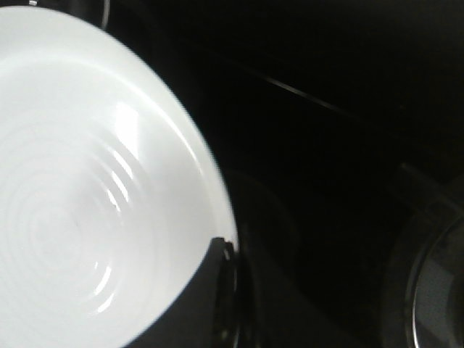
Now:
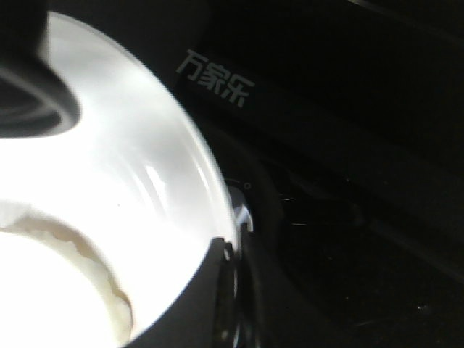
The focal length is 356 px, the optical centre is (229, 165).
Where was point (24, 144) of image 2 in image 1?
out of view
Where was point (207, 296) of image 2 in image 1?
on the gripper
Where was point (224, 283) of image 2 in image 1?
on the gripper
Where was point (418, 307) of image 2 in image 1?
out of view
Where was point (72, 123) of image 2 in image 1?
out of view
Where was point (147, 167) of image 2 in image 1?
out of view
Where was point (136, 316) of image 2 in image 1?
out of view
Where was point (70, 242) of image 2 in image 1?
out of view
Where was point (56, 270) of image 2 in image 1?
out of view
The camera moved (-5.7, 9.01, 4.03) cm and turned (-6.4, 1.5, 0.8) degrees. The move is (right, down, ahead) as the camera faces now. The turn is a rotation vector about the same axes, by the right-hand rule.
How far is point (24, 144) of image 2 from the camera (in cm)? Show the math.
In image 1: out of view, so can't triangulate
Depth by eye ≈ 15.0 cm
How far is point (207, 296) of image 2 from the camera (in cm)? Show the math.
In image 1: it moves with the camera, so can't triangulate
Depth by eye ≈ 7.8 cm
